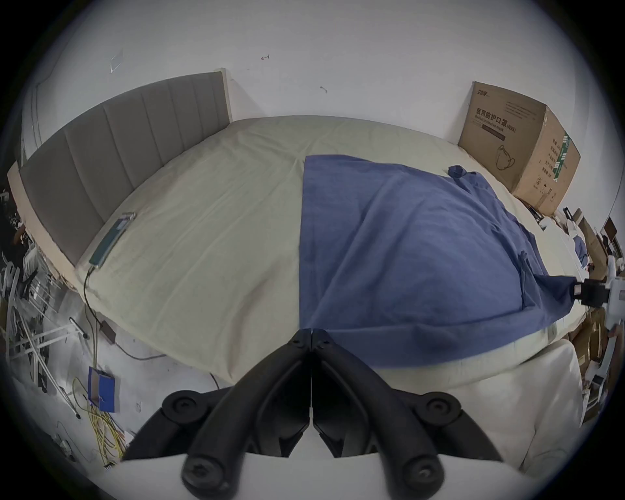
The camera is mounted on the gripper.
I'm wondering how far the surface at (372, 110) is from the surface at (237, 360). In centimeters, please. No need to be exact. About 124 cm apart.
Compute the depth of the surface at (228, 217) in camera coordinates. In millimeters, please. It's roughly 289 mm from the lens.
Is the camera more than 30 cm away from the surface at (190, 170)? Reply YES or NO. YES
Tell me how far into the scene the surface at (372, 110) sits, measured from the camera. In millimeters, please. I'd estimate 848 mm.
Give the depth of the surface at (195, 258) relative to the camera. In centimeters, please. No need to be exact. That's 23 cm.
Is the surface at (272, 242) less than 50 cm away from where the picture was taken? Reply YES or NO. YES
